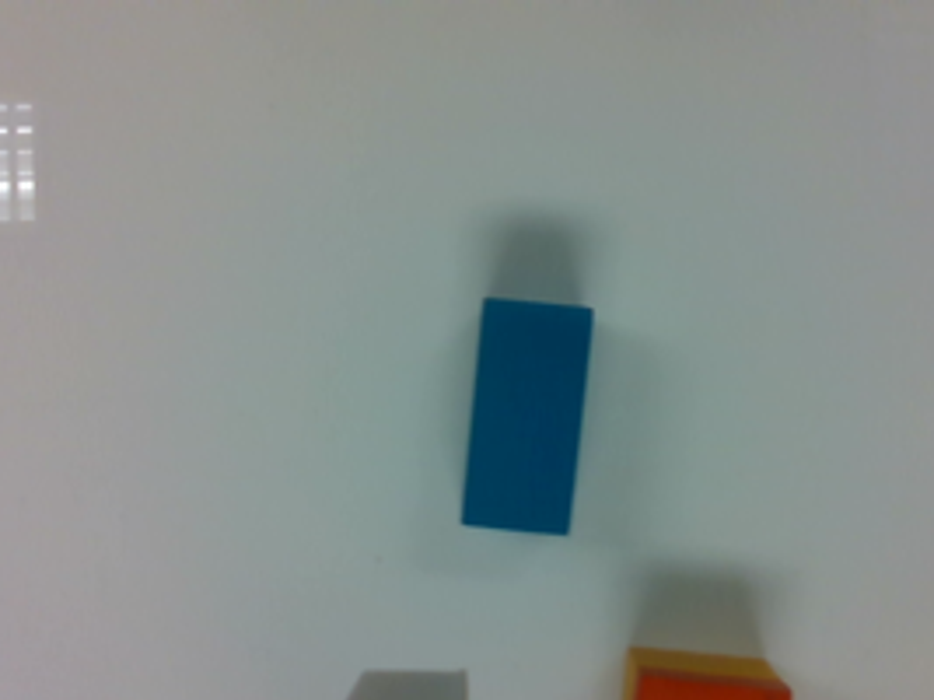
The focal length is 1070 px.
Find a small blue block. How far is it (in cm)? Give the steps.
Position in the image: (529, 379)
Edge pixels: (514, 530), (538, 307)
Span in the image = sqrt((538 - 514)^2 + (530 - 307)^2) = 224 px
Real span: about 5.9 cm
Depth = focal length * real span / span in the image = 1070 * 5.9 / 224 = 28.2 cm
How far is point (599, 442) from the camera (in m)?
0.307
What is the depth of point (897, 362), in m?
0.306
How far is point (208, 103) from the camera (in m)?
0.302
